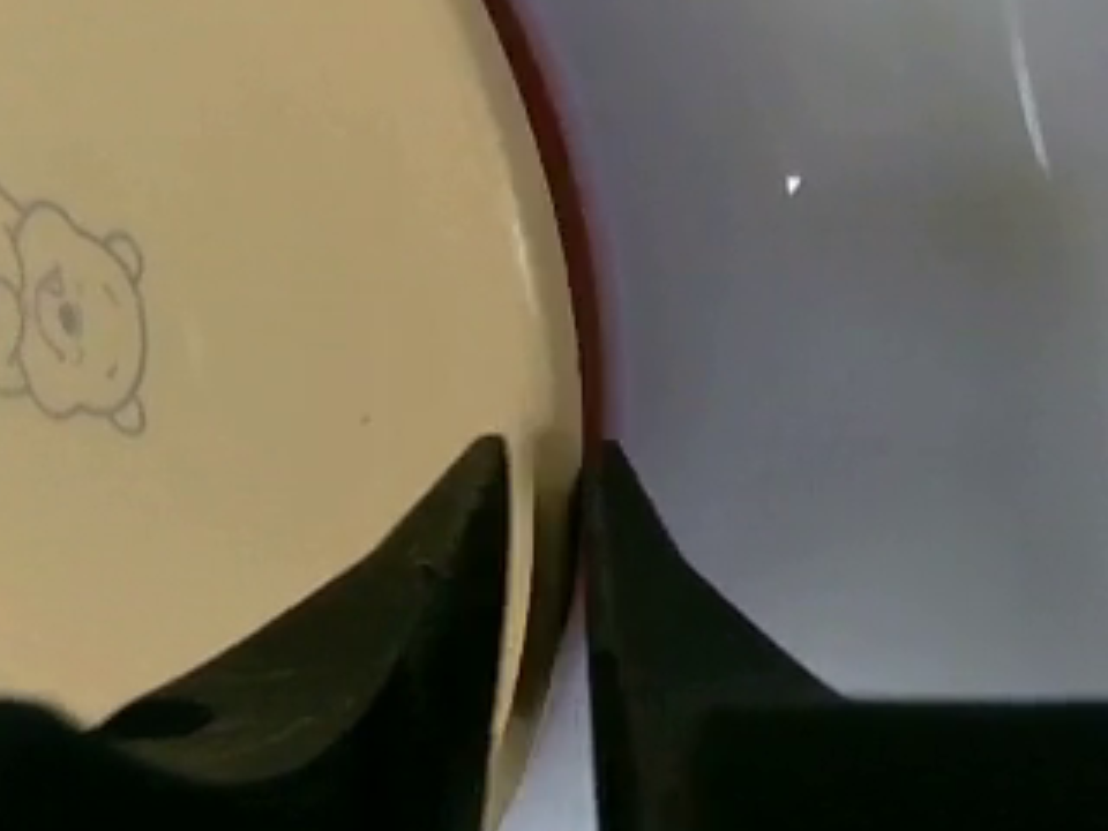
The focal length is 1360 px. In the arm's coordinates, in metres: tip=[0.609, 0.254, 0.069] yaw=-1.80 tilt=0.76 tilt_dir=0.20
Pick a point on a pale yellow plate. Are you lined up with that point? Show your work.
Pale yellow plate: at (19, 181)
Going straight down, the gripper lands at: (545, 465)
Offset right in the image ≈ -0.088 m
Offset up in the image ≈ 0.026 m
Image right, in the arm's axes = (cos(yaw), sin(yaw)) = (cos(-1.80), sin(-1.80)) = (-0.227, -0.974)
Image up, in the arm's axes = (-sin(yaw), cos(yaw)) = (0.974, -0.227)
Move = offset right · image right + offset up · image up = -0.088 · (-0.227, -0.974) + 0.026 · (0.974, -0.227) = (0.045, 0.080) m
Goal = tip + move = (0.609, 0.254) + (0.045, 0.080) = (0.654, 0.334) m
Distance to move = √(0.045² + 0.080²) = 0.092 m
Lined up (within 0.02 m)? 0.092 ≥ 0.02, so no
